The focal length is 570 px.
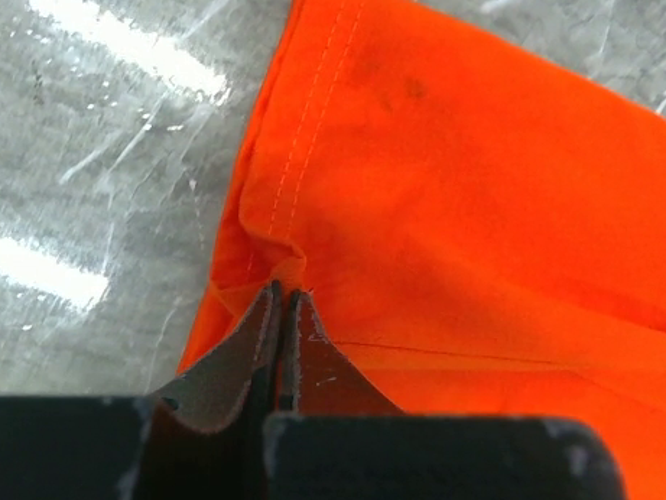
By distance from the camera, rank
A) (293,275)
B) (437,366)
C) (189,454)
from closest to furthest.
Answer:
(189,454) → (293,275) → (437,366)

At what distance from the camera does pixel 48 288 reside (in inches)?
6.82

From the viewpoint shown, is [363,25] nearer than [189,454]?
No

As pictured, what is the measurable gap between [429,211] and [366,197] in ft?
0.08

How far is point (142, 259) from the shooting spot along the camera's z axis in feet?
0.59

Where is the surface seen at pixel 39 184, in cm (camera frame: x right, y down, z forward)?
(-8.9, -2.0, 16.7)

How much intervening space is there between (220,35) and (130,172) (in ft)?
0.17

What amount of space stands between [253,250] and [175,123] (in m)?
0.05

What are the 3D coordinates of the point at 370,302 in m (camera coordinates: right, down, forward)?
(0.013, 0.018, 0.194)

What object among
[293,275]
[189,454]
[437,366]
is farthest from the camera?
[437,366]

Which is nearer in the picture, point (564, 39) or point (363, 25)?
point (363, 25)

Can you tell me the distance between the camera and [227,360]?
9.6 centimetres

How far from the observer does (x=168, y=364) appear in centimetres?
18.8

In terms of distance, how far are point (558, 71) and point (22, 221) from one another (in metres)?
0.19

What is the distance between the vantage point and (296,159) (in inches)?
7.12

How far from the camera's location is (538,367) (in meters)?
0.21

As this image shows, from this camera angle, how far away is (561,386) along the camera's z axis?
220 millimetres

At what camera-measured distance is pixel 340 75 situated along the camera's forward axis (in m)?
0.18

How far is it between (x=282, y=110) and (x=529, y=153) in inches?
3.48

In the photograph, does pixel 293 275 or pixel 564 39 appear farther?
pixel 564 39

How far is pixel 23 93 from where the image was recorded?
0.529 ft

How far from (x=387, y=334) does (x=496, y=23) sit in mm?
114

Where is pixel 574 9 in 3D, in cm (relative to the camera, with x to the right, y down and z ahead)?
(8.7, -8.7, 20.3)
